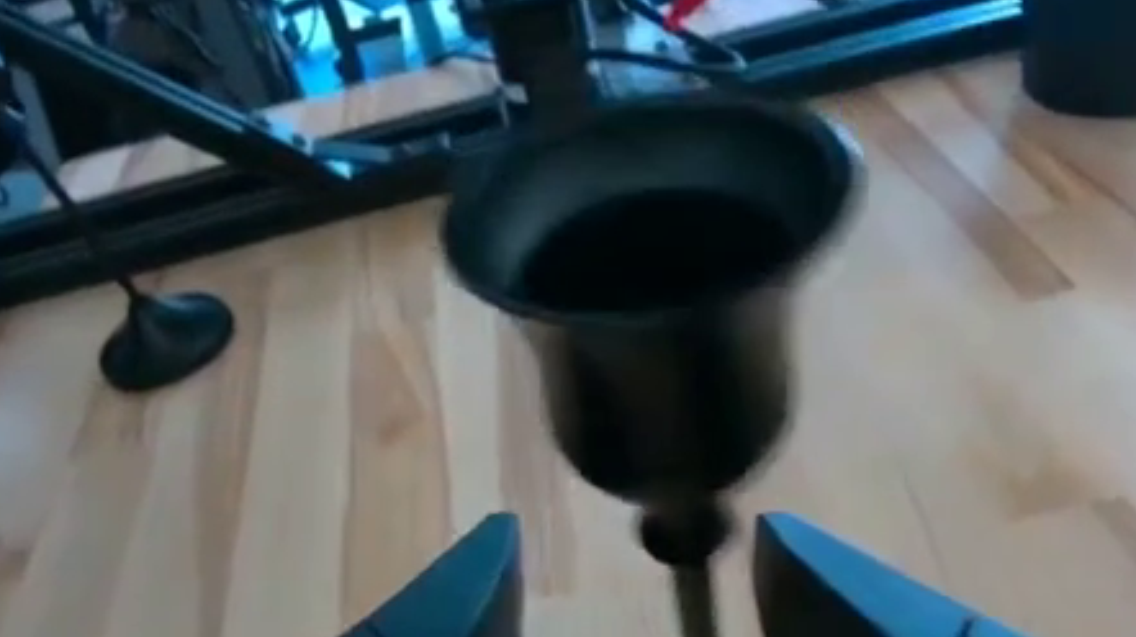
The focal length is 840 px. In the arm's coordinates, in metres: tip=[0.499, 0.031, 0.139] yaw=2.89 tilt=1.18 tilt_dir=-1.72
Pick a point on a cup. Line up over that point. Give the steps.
Cup: at (654, 242)
Where the gripper would land: (657, 555)
Offset right in the picture ≈ 0.008 m
Offset up in the picture ≈ -0.002 m
Picture right, in the arm's axes = (cos(yaw), sin(yaw)) = (cos(2.89), sin(2.89)) = (-0.969, 0.249)
Picture up, in the arm's axes = (-sin(yaw), cos(yaw)) = (-0.249, -0.969)
Move = offset right · picture right + offset up · picture up = 0.008 · (-0.969, 0.249) + (-0.002) · (-0.249, -0.969) = (-0.007, 0.004) m
Goal = tip + move = (0.499, 0.031) + (-0.007, 0.004) = (0.492, 0.035) m
Length of the move = √((-0.007)² + 0.004²) = 0.008 m
Lined up before moving (within 0.02 m)? 0.008 < 0.02, so yes
